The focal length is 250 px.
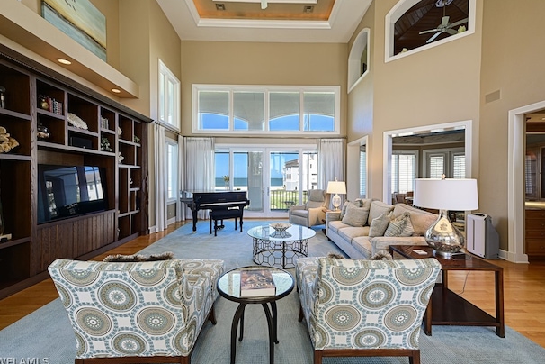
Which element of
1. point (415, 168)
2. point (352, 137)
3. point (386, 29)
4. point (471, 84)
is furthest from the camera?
point (415, 168)

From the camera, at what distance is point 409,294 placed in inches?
57.1

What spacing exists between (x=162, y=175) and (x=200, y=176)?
1544mm

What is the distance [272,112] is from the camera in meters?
7.77

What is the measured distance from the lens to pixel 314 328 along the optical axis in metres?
1.60

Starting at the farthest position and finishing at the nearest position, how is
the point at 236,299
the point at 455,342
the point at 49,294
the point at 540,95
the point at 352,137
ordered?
the point at 352,137, the point at 540,95, the point at 49,294, the point at 455,342, the point at 236,299

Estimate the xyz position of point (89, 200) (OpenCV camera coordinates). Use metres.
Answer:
(-3.03, 0.30, 4.17)

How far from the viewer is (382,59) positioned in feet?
18.5

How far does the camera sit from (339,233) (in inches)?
172

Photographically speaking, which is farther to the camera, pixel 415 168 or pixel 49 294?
pixel 415 168

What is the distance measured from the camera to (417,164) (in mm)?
9857

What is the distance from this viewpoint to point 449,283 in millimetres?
3181

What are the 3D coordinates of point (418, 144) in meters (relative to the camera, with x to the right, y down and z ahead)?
(5.69, -1.46, 9.71)

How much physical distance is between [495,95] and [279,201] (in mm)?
5581

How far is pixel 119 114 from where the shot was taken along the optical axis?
16.0 feet

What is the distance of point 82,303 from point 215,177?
6.44 m

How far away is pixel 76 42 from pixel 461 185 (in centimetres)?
550

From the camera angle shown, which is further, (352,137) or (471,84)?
(352,137)

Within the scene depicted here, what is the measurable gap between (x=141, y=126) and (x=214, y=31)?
11.8 feet

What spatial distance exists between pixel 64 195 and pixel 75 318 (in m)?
2.97

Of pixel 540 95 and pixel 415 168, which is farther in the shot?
pixel 415 168

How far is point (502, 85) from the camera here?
13.5ft

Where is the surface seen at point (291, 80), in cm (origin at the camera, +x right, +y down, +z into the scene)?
(60, -313, 769)
